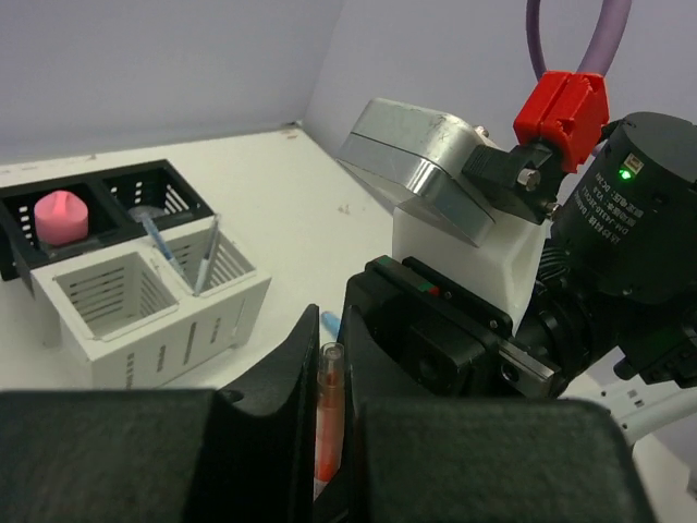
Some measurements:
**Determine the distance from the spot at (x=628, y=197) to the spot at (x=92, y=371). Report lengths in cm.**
It comes to 38.1 centimetres.

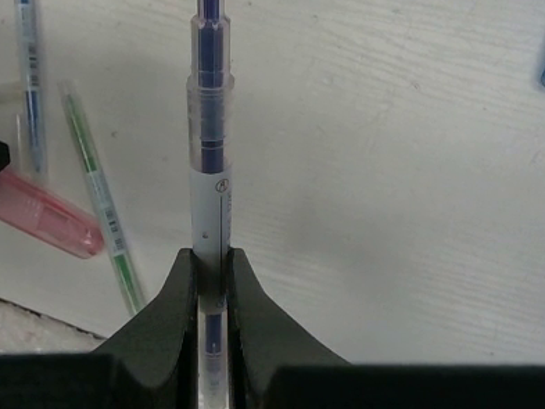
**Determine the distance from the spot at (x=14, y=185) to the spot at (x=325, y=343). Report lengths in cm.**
It comes to 19.1 centimetres.

